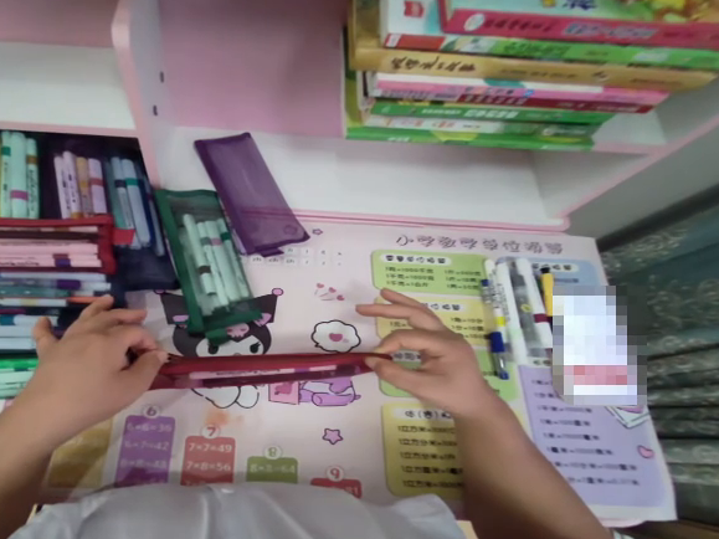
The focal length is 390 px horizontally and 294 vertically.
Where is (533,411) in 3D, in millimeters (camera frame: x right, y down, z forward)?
(171, 194, 438)

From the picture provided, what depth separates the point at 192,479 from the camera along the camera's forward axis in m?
0.27

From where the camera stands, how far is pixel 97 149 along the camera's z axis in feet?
1.34

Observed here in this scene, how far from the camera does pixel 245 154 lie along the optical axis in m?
0.52

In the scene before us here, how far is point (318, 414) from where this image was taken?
35.2 cm

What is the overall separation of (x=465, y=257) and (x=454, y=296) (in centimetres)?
6.9

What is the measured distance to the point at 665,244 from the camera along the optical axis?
1.04 metres

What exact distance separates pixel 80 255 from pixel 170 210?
5.53 inches

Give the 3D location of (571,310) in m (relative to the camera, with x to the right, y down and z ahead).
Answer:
(0.212, 0.066, 0.499)

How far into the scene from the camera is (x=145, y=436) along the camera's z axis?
281mm

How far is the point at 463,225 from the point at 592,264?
161 millimetres

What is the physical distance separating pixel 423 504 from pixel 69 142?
0.55 meters

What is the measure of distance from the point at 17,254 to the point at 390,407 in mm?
396

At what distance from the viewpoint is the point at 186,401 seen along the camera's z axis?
0.31m

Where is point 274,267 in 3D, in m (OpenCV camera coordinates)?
(-0.093, -0.005, 0.435)

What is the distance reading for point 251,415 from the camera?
1.079ft

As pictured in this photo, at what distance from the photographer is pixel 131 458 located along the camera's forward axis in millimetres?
264

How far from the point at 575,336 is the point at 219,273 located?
0.39 m
